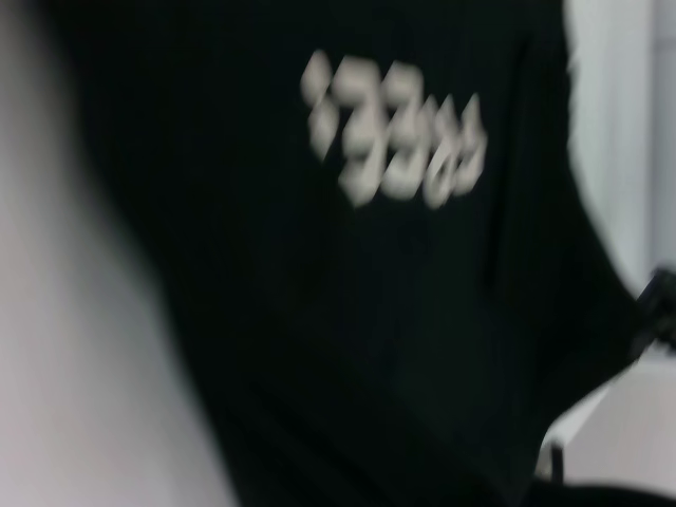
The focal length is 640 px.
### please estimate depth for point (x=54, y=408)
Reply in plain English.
From where the picture was taken, point (x=54, y=408) is about 16.8 centimeters away.

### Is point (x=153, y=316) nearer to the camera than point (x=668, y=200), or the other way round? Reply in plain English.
Point (x=668, y=200) and point (x=153, y=316) differ in depth, and the closer of them is point (x=153, y=316).

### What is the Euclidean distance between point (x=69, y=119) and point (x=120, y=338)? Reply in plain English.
Point (x=120, y=338) lies at a distance from point (x=69, y=119) of about 6.2 centimeters.

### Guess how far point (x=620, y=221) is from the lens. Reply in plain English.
In this image, the depth of point (x=620, y=221) is roughly 74.4 centimeters.

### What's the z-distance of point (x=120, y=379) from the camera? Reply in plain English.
The scene depth at point (x=120, y=379) is 18.5 centimeters.

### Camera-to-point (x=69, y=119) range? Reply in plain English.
Seen from the camera, point (x=69, y=119) lies at a depth of 17.3 centimeters.

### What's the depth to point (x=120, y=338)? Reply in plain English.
Along the camera's viewing axis, point (x=120, y=338) is 18.5 centimeters out.

